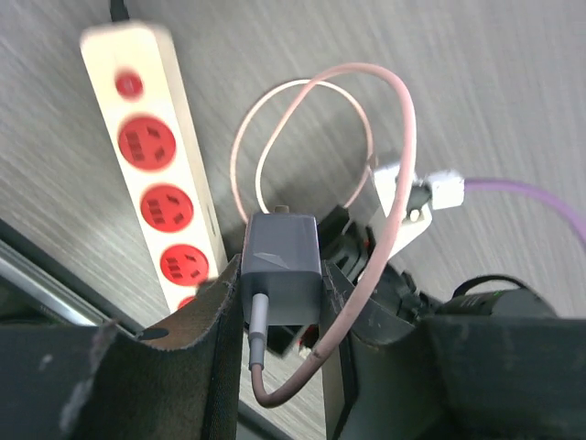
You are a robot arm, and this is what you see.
pixel column 287, row 364 distance from viewpoint = 38cm
depth at pixel column 189, row 69 = 25cm
pixel column 146, row 155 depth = 22cm
pixel column 141, row 43 ↔ pixel column 189, row 69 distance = 6cm
